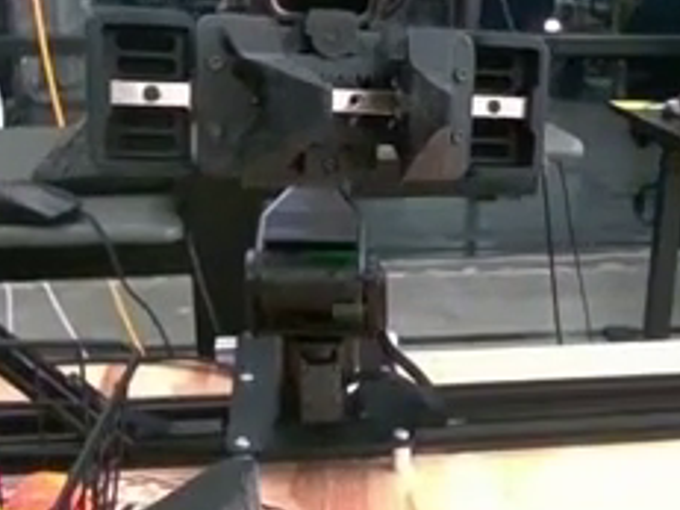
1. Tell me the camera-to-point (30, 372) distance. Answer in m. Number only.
0.630
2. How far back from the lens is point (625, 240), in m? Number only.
3.640
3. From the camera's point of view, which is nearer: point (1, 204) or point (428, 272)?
point (1, 204)
